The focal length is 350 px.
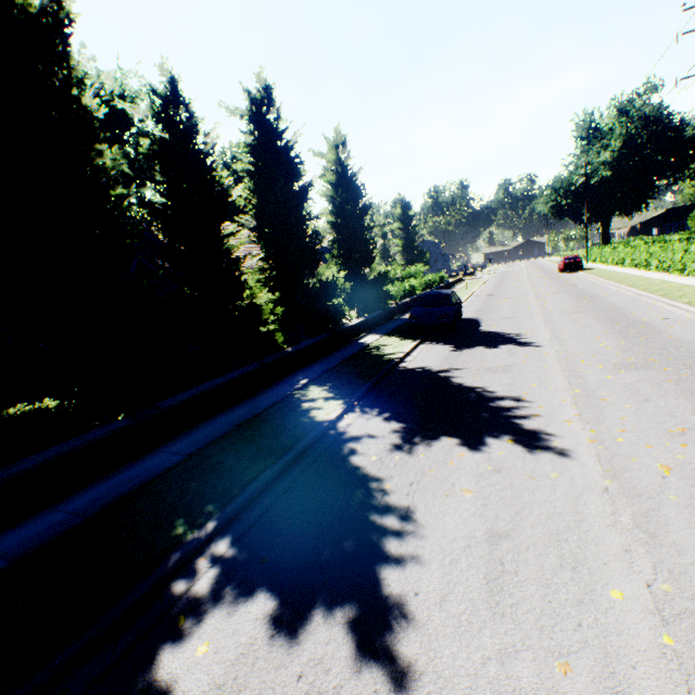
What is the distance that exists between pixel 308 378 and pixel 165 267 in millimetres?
5080

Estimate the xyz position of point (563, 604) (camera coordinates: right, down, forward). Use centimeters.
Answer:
(177, 211, 285)

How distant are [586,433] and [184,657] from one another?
5739mm

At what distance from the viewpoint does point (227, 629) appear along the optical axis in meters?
3.11

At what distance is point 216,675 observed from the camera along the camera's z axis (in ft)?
8.98

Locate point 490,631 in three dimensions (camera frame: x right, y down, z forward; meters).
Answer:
(1.13, 2.24, 2.74)

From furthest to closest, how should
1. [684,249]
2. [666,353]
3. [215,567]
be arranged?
1. [684,249]
2. [666,353]
3. [215,567]

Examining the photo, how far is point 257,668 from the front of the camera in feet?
9.00

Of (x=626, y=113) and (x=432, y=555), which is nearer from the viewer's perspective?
(x=432, y=555)

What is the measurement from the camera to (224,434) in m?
7.25

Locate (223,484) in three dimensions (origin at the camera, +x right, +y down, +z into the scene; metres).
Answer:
(-1.90, 2.10, 5.31)

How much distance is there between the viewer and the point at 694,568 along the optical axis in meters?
2.98

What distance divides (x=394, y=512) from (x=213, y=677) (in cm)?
232

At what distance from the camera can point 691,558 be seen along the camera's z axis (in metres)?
3.08

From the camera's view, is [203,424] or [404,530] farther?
[203,424]

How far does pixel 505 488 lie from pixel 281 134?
14.2 metres

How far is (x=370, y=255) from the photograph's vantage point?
64.5 feet

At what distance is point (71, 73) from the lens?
6141 millimetres

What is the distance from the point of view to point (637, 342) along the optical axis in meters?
9.41

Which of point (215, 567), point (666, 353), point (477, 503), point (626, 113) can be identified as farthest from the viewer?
point (626, 113)

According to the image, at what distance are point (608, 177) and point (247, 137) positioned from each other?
6527 cm

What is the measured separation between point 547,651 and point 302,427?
5.10m

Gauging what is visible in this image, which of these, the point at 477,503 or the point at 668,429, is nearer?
the point at 477,503
